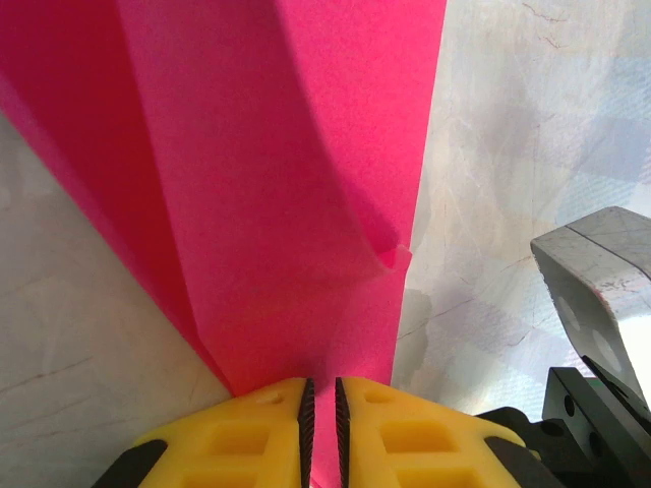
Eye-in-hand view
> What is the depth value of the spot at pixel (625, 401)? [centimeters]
Its depth is about 12.0 centimeters.
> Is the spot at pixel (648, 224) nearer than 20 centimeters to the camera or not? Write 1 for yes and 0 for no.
1
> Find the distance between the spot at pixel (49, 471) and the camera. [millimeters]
59 millimeters or so.
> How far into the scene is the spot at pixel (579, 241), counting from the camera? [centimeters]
The camera is 9.7 centimeters from the spot at pixel (579, 241).
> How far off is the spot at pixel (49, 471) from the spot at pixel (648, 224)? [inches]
It comes to 4.9 inches.
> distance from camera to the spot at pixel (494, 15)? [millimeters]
Maybe 95 millimeters.
